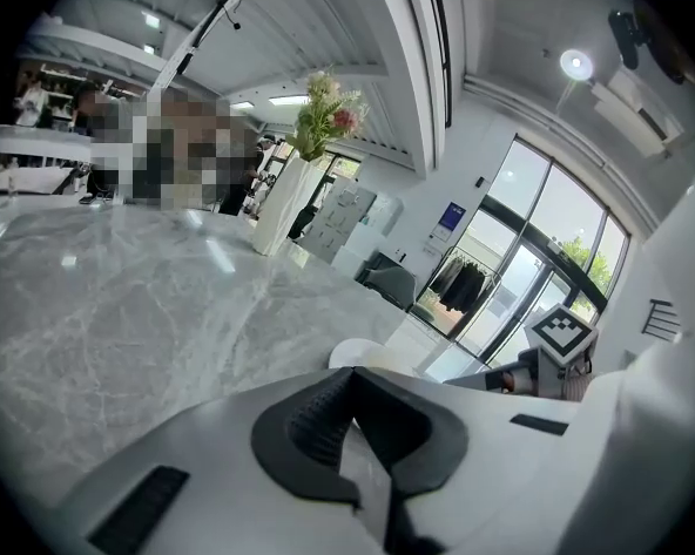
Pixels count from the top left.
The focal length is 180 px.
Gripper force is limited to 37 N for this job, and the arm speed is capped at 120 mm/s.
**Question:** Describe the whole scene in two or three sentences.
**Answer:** A wide, tilted view shows a grey marbled tabletop with a white vase of flowers on it and dark gripper jaws in the foreground. Behind it is a bright room with tall windows, a glass door and a rack of dark clothes. Part of the background on the left is pixelated.

**Question:** Let me know the depth of the spot at pixel <349, 245>. Report lengths in metres. Just the number.
**Answer:** 3.02

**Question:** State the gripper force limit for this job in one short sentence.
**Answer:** The gripper force limit is 37 N.

**Question:** Distance of the spot at pixel <357, 338> from the lens? Report lengths in metres. Just the number.
**Answer:** 0.27

**Question:** The plate located at <363, 352>: less than 0.1 metres from camera? True or false?
**Answer:** false

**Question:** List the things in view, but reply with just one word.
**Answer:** Vase

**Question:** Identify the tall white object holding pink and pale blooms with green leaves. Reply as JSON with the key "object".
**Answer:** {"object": "flower vase"}

